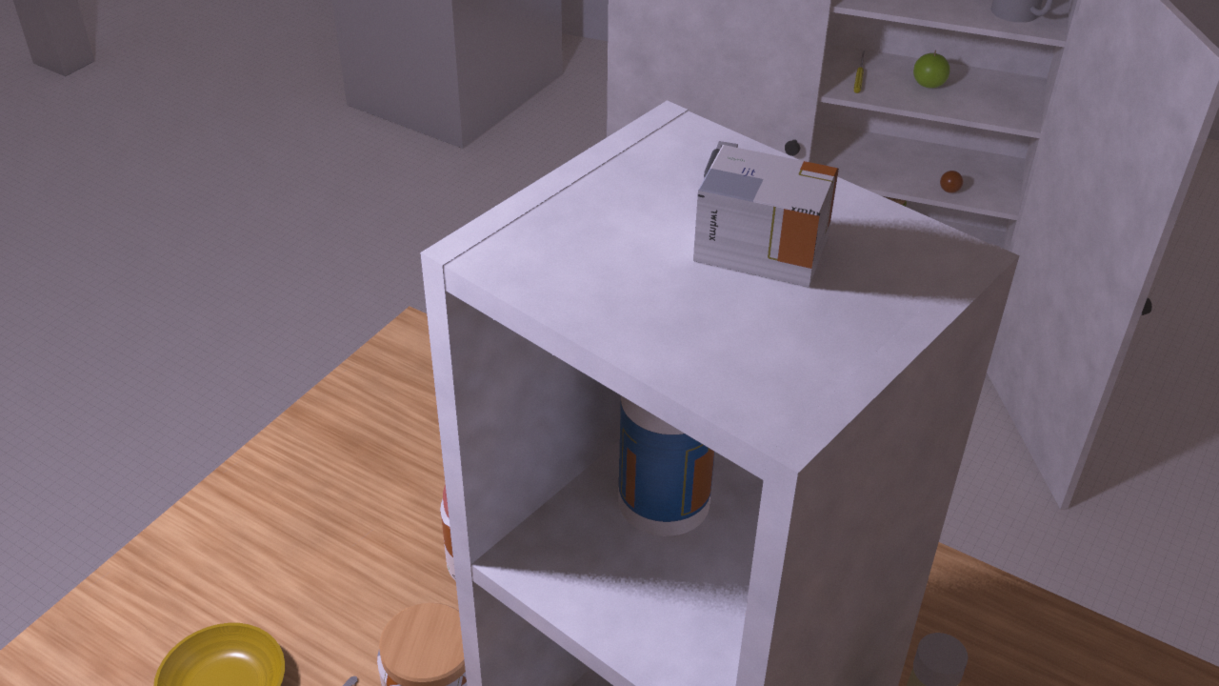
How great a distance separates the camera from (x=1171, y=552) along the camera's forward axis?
2096 millimetres

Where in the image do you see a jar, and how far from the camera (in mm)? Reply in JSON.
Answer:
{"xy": [423, 648], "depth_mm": 1003}

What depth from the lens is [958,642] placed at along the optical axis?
0.779 m

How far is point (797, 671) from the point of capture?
728 mm

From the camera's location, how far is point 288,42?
3359 mm

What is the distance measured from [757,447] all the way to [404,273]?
6.901 ft

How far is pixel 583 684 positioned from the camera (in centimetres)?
108.3

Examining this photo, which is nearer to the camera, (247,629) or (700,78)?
(247,629)

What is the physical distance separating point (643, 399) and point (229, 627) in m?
0.643

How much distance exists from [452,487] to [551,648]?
258mm

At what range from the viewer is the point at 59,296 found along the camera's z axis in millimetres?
2556

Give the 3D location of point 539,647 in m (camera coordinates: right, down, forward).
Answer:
(-0.055, 0.239, 0.999)

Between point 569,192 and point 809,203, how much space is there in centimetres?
15.5

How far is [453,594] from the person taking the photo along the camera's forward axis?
1.174 metres

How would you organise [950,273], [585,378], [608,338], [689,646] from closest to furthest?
[608,338] → [950,273] → [689,646] → [585,378]

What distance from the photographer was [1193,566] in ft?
6.803

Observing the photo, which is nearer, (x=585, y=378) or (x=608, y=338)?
(x=608, y=338)

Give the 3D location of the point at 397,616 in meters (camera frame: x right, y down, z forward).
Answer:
(-0.171, 0.221, 1.025)
